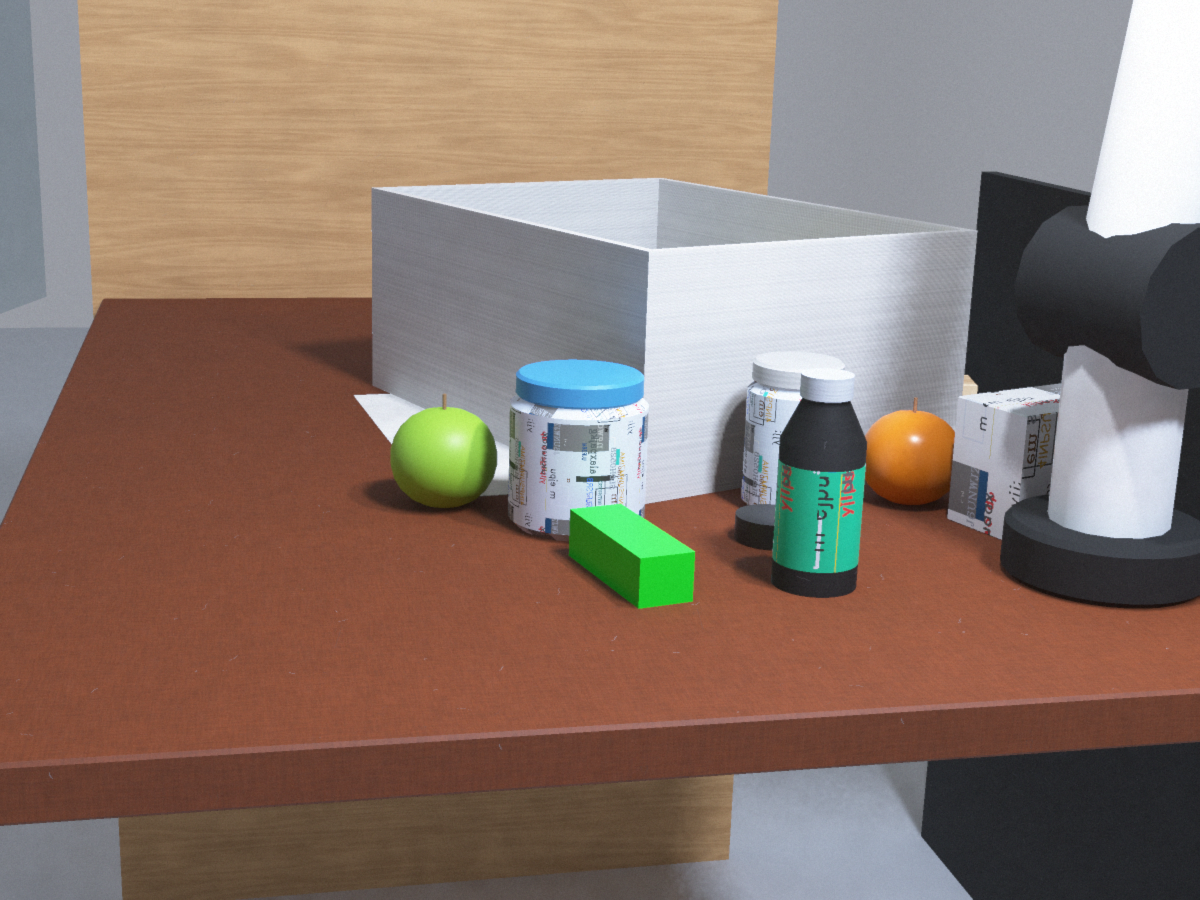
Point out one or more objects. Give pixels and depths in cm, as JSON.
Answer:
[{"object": "bottle", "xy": [820, 490], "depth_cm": 90.6}, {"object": "block", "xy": [632, 555], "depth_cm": 89.8}]

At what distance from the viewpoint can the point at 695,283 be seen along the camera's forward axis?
1.07 m

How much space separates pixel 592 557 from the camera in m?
0.95

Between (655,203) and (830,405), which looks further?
(655,203)

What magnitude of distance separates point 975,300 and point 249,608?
1322 millimetres

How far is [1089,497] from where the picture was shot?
0.93 meters

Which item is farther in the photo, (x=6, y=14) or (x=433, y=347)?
(x=6, y=14)

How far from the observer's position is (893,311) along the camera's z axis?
3.861 feet

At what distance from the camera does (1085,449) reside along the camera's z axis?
93.2 cm

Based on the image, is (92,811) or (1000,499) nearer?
(92,811)

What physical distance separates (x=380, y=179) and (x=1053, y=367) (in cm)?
77.7

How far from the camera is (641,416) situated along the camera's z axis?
39.53 inches

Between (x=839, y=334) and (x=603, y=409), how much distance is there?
0.24 m

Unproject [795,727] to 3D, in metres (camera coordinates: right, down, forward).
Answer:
(0.092, 0.131, 0.767)

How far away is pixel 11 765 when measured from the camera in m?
0.69

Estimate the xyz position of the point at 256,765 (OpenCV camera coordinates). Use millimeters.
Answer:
(-151, 139, 715)

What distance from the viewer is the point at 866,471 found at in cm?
109.8

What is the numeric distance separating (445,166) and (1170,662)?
1.16 m
